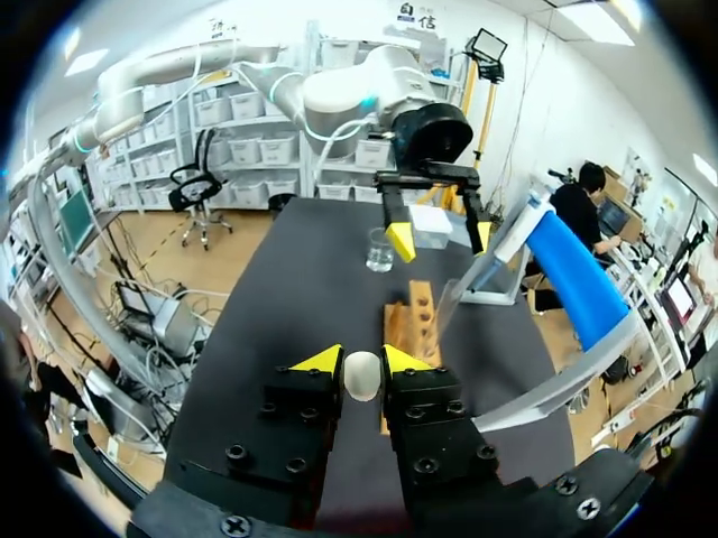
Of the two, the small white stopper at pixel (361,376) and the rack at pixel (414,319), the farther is the rack.
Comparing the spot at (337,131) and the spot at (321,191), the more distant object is the spot at (321,191).
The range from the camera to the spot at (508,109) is 171.7 centimetres.
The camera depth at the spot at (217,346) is 34.8 centimetres.
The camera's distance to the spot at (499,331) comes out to 42.2 centimetres.
